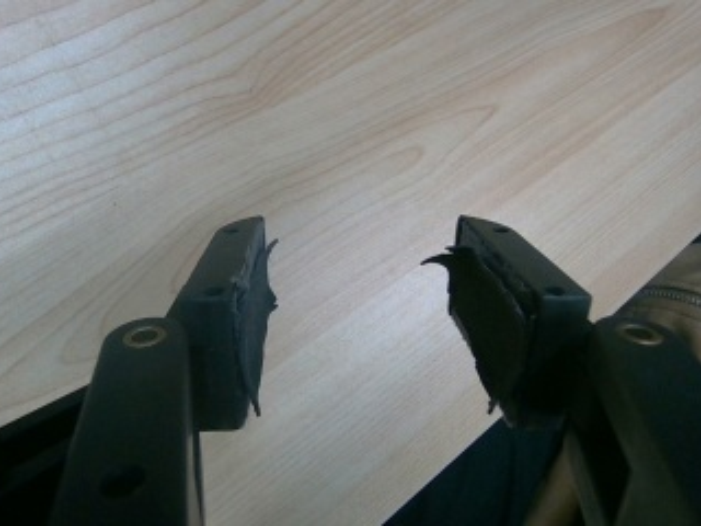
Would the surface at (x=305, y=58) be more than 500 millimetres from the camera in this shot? No
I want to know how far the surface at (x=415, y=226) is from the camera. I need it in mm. 216 millimetres
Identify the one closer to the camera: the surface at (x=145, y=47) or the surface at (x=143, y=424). The surface at (x=143, y=424)
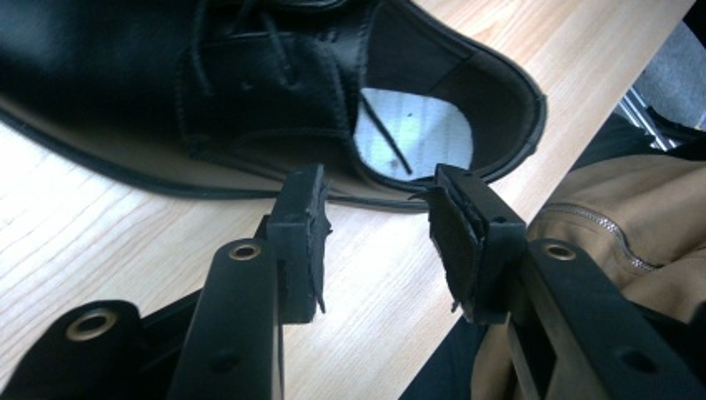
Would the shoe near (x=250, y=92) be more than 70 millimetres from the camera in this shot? Yes
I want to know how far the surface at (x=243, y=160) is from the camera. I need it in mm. 163 millimetres
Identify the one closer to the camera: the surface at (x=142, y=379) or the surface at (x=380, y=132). The surface at (x=142, y=379)
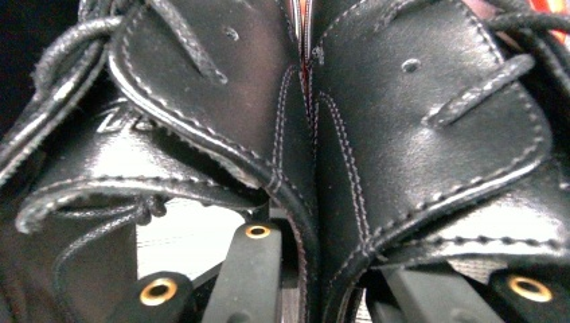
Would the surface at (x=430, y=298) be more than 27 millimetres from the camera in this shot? Yes
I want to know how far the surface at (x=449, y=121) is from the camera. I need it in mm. 65 millimetres
